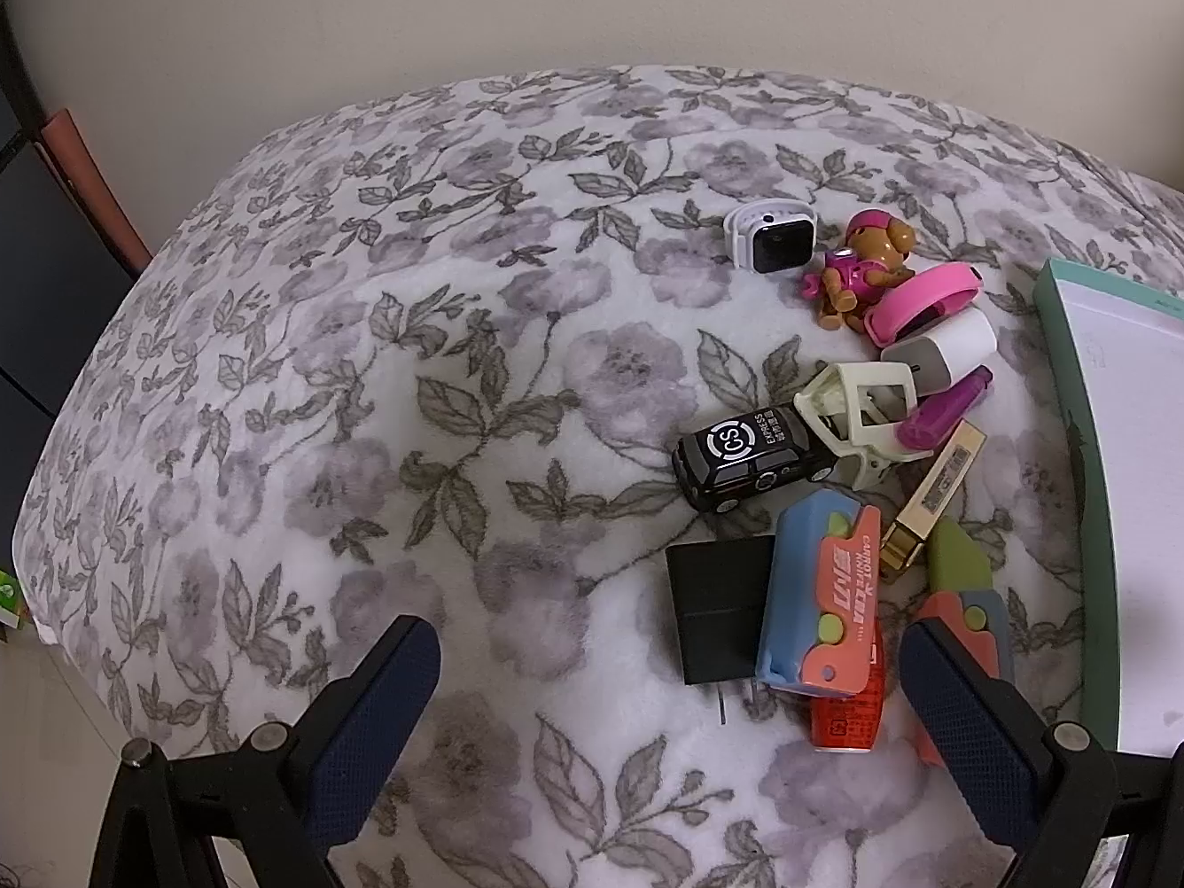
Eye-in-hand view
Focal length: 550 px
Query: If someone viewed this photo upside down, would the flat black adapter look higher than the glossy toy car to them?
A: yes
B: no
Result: A
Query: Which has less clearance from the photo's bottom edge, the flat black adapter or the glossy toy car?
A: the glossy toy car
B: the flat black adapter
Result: B
